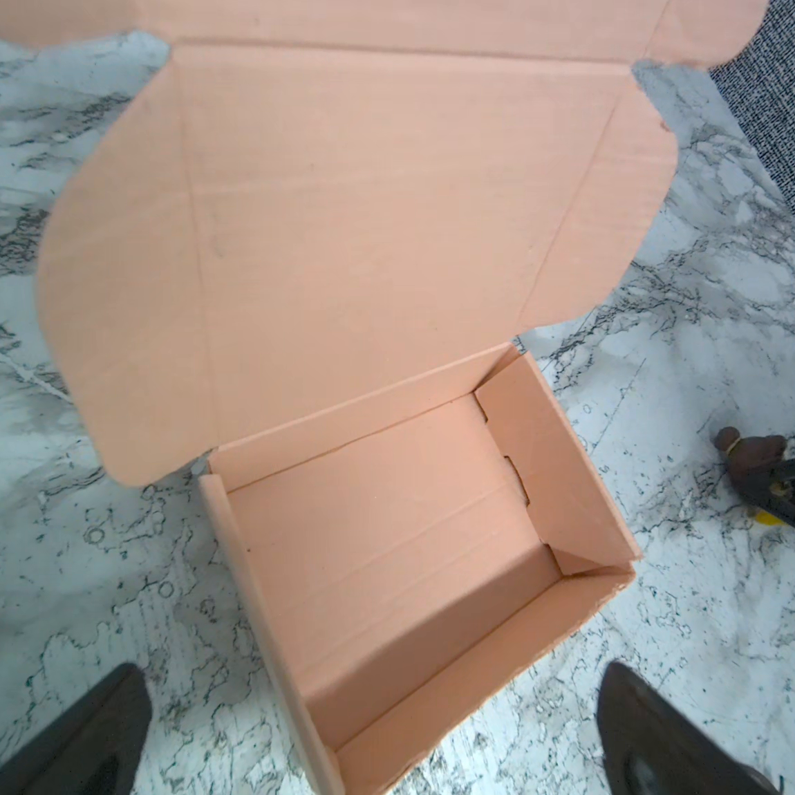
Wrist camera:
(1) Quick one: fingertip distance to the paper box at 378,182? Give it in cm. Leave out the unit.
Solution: 10.5
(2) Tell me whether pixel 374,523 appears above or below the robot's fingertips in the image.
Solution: above
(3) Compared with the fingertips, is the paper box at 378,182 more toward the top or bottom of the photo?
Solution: top
